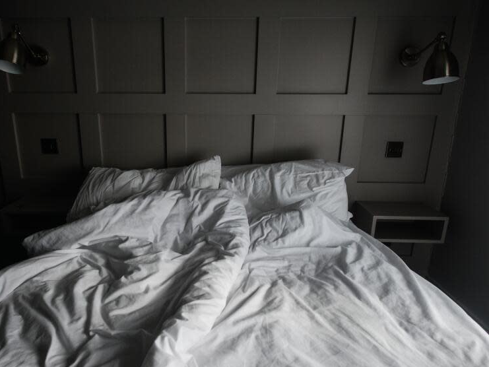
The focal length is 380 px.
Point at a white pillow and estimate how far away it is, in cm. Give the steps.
Pixel: (140, 183)
Edge pixels: (75, 199), (220, 168)
Apparent size = √((220 - 75)² + (199 - 168)²) = 148 px
Real size ≈ 67.9 cm
Distance = focal length · real size / apparent size = 380 · 67.9 / 148 = 174.3 cm
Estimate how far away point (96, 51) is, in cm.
189.3
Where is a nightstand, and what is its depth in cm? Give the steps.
Pixel: (403, 229)
Edge pixels: (353, 206), (441, 243)
Apparent size = √((441 - 353)² + (243 - 206)²) = 95 px
Real size ≈ 48.7 cm
Distance = focal length · real size / apparent size = 380 · 48.7 / 95 = 194.8 cm
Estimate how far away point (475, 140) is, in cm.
177.4
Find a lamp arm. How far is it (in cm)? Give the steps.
Pixel: (26, 44)
Edge pixels: (14, 24), (39, 59)
Apparent size = √((39 - 14)² + (59 - 24)²) = 43 px
Real size ≈ 20.9 cm
Distance = focal length · real size / apparent size = 380 · 20.9 / 43 = 184.7 cm
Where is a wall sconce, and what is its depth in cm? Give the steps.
Pixel: (435, 63)
Edge pixels: (402, 50), (457, 70)
Apparent size = √((457 - 402)² + (70 - 50)²) = 59 px
Real size ≈ 24.2 cm
Distance = focal length · real size / apparent size = 380 · 24.2 / 59 = 155.9 cm
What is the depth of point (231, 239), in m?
1.331
